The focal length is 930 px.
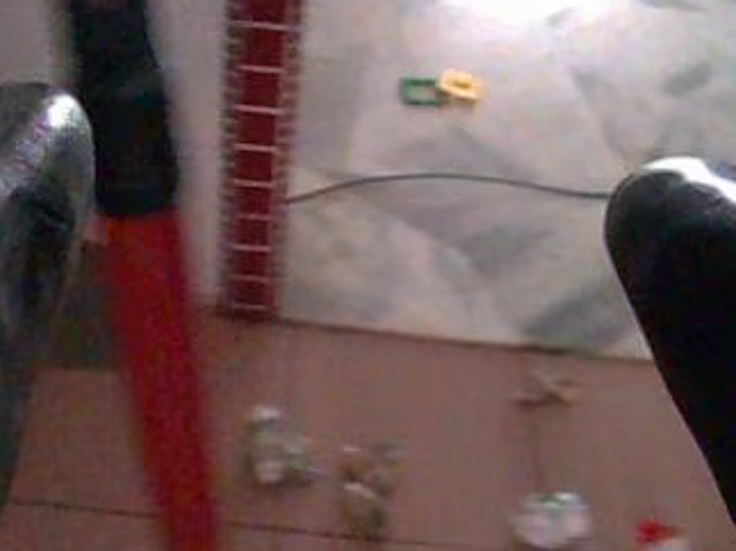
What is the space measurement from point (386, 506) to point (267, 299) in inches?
10.87

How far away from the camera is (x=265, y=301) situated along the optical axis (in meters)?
1.100

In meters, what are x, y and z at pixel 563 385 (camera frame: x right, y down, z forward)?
(0.226, 0.126, 1.119)

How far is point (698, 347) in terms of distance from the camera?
91mm

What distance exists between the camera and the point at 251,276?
1.074 m

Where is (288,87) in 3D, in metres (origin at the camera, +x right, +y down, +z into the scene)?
(-0.080, -0.188, 0.905)

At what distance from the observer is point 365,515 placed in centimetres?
96.0

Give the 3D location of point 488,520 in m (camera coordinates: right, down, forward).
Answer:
(0.121, 0.247, 0.986)

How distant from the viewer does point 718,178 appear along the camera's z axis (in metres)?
0.096

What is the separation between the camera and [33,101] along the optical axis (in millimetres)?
91

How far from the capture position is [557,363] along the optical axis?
1.143 meters

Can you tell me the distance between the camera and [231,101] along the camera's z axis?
3.003ft

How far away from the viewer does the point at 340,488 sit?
98.3 cm
